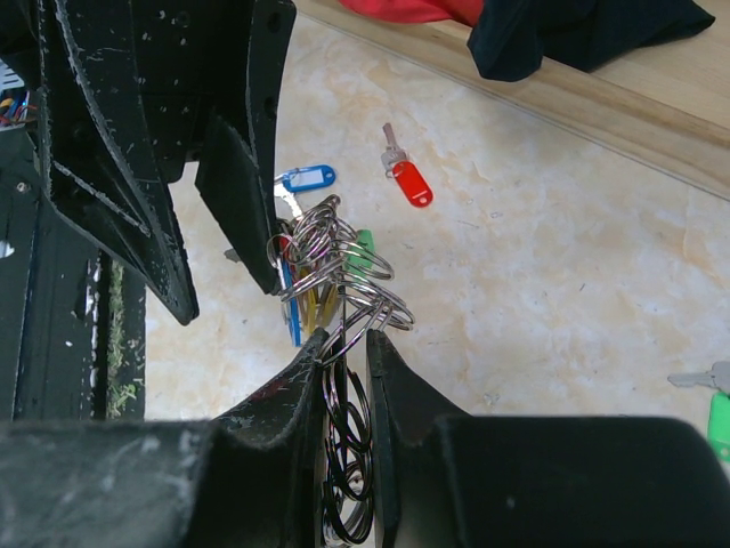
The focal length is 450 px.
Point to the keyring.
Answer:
(331, 246)

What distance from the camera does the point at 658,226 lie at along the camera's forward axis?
0.369 meters

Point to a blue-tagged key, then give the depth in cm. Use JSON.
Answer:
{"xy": [302, 180], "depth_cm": 40.7}

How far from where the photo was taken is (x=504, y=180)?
39.4cm

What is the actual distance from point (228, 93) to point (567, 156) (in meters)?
0.320

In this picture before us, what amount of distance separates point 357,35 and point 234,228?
1.131 feet

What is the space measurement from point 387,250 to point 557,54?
233 mm

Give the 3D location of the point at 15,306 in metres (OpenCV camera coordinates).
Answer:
(-0.302, 0.025, 0.382)

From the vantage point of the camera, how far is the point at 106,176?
17.4 centimetres

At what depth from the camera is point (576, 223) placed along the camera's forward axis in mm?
375

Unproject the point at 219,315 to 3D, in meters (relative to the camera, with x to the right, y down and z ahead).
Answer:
(-0.121, 0.031, 0.372)

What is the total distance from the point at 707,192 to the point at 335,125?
0.333 m

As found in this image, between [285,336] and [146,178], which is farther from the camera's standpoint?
[285,336]

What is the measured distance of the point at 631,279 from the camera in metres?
0.355

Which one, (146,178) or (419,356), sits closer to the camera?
(146,178)

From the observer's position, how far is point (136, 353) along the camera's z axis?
38.3cm

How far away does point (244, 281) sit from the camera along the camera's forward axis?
0.381 metres

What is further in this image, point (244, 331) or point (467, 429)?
point (244, 331)

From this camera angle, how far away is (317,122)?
43.2cm

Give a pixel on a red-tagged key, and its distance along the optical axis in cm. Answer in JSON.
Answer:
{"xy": [402, 175], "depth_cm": 40.1}
